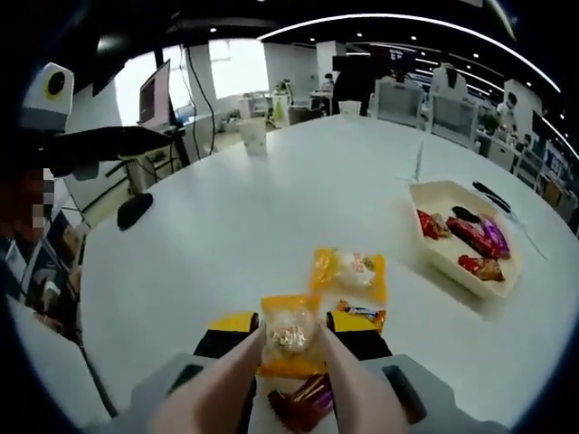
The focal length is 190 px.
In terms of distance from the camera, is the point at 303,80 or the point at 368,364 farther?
the point at 303,80

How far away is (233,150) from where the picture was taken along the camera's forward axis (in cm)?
48.2

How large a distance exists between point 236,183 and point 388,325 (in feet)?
1.026

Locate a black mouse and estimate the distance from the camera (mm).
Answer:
(134, 209), 275 mm

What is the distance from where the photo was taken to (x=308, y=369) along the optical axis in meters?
0.100

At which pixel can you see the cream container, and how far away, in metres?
(434,253), 0.143 metres

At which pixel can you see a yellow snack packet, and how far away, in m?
[289,334], 0.114 m

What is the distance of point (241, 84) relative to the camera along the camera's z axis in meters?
3.758

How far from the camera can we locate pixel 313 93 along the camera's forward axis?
290.2 centimetres

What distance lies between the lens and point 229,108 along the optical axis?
3932 millimetres

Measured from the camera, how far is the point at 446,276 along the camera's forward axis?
0.150 meters

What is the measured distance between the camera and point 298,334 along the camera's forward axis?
112 mm

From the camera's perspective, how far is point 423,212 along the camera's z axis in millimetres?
184

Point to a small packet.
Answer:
(362, 314)

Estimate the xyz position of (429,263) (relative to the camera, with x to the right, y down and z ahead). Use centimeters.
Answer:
(14.9, 4.3, 16.6)

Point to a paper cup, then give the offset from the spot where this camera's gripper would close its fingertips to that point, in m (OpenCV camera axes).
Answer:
(253, 136), offset (-0.101, -0.262, 0.281)

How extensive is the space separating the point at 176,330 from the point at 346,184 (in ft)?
0.983

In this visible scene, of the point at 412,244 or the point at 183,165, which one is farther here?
the point at 183,165

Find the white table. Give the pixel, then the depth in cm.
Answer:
(226,244), 21.5 cm

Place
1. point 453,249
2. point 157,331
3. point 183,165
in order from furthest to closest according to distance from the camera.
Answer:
1. point 183,165
2. point 453,249
3. point 157,331

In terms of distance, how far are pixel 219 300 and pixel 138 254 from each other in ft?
0.540

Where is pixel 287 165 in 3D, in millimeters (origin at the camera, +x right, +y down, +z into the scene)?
(-10, -118, 370)

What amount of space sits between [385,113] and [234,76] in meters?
4.110
